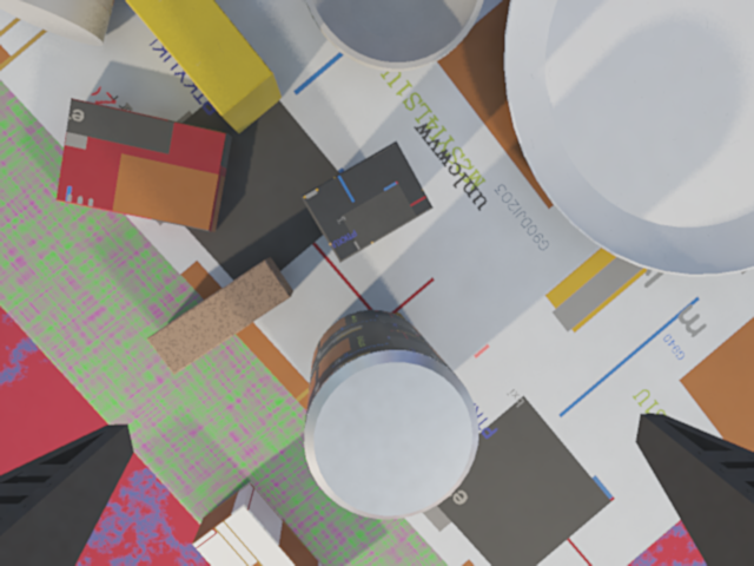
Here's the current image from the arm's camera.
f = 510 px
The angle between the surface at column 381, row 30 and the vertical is 88°.
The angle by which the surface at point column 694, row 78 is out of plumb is 90°.
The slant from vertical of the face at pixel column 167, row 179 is 90°.
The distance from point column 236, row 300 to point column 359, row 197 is 11.4 cm.
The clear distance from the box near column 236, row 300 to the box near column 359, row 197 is 3.5 cm.
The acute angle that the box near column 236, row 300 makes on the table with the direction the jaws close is 32°.
